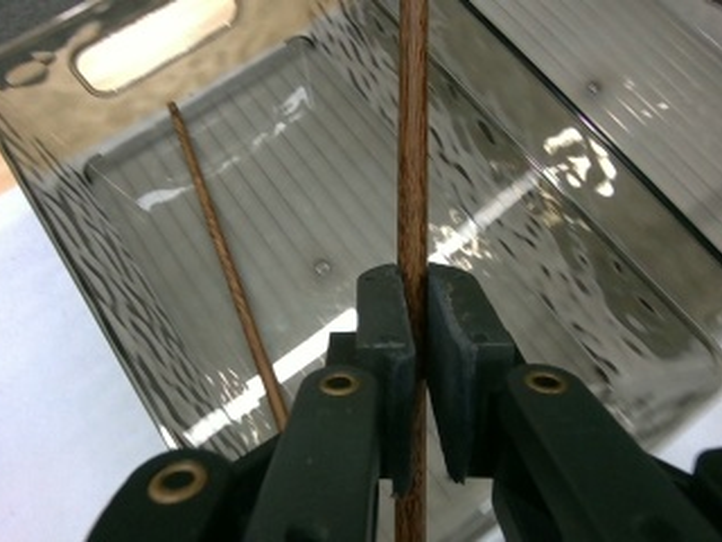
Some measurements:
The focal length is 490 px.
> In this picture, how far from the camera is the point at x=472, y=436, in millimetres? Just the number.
75
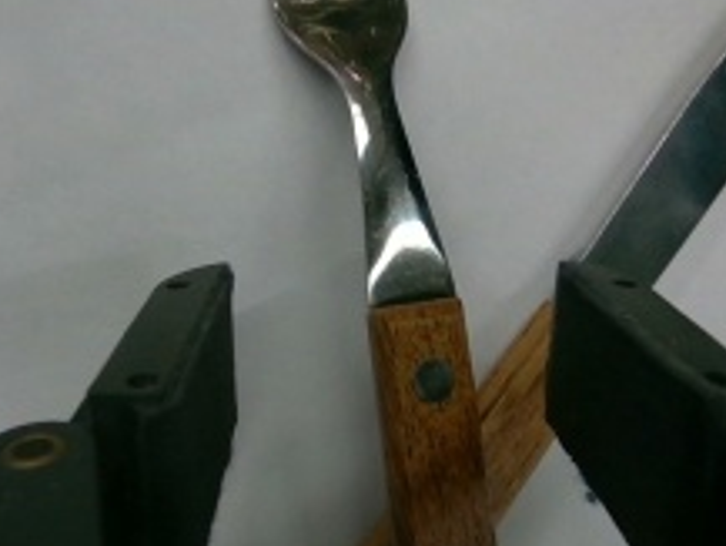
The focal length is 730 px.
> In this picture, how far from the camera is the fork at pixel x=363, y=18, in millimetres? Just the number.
130
